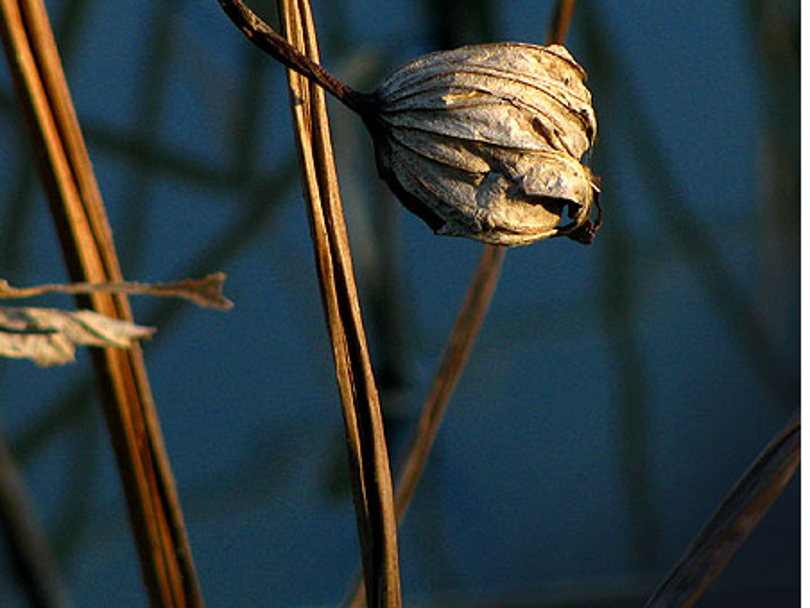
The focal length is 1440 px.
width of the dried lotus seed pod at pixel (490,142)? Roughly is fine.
approx. 56 mm

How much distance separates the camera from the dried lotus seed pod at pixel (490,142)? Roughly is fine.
approx. 325 mm

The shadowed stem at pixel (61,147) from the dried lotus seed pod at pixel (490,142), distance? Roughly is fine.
approx. 144 mm

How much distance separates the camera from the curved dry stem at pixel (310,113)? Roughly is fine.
approx. 343 mm

